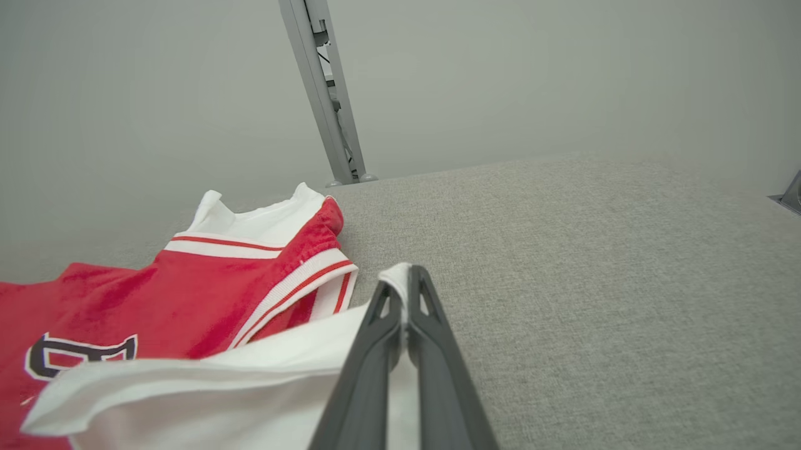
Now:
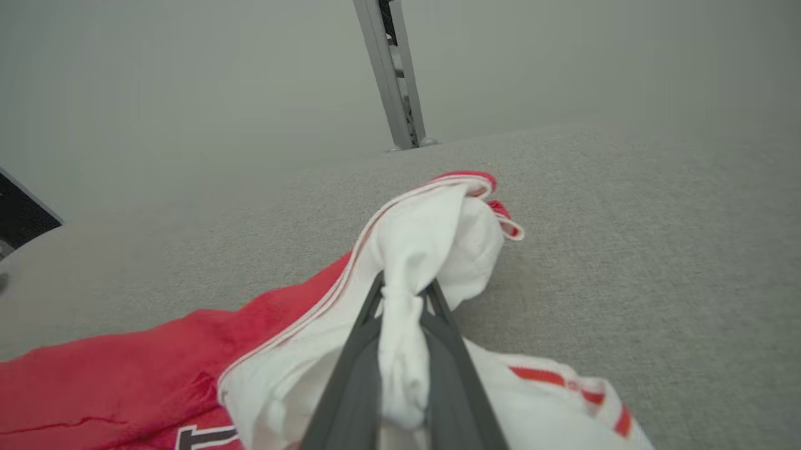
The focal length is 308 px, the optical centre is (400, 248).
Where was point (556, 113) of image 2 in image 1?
[485, 156]
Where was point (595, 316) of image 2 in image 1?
[487, 356]
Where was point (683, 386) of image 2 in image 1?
[565, 427]
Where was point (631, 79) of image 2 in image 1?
[549, 128]
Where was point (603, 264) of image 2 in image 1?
[500, 302]
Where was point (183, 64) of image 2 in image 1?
[110, 90]
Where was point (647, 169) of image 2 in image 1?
[547, 211]
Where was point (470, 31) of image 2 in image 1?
[405, 78]
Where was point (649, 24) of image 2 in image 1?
[562, 81]
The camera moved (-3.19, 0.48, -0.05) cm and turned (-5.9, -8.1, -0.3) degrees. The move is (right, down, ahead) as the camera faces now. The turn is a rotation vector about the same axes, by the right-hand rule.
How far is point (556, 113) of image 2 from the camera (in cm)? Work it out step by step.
In image 1: (485, 156)
Lens distortion: small
Without the rotation = (485, 156) rotated by (5.9, 8.1, 0.3) degrees = (539, 115)
Shift in x = 539 - 556 = -17 px
Pixels from centre = 539 - 400 = 139 px
Depth = (focal length * move right - pixels from centre * move ahead) / shift = (308 * (-3.19) - 139 * (-0.05)) / (-17) = (-982.52 - (-6.95)) / (-17) = -975.57 / (-17) = 57.4 cm
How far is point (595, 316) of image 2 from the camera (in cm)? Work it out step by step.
In image 1: (487, 356)
Lens distortion: small
Without the rotation = (487, 356) rotated by (5.9, 8.1, 0.3) degrees = (532, 327)
Shift in x = 532 - 595 = -63 px
Pixels from centre = 532 - 400 = 132 px
Depth = (focal length * move right - pixels from centre * move ahead) / shift = (308 * (-3.19) - 132 * (-0.05)) / (-63) = (-982.52 - (-6.6)) / (-63) = -975.92 / (-63) = 15.5 cm
